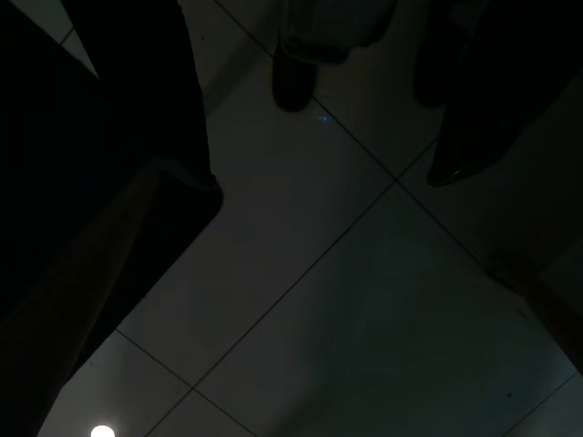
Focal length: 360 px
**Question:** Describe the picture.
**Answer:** A very dim view looking down at a tiled floor with dark lines between the tiles, dark shapes around the edges and a bright spot at the bottom left.

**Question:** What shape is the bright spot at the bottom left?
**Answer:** Roughly round

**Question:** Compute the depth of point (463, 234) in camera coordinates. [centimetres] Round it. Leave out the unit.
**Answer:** 67

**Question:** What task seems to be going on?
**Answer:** No clear task can be made out, as the view is dark and mostly shows the floor.

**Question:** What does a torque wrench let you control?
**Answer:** How tightly a bolt is turned

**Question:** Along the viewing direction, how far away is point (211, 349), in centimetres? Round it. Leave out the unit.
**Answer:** 74

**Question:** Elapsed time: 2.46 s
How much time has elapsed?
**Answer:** The elapsed time is 2.46 s.

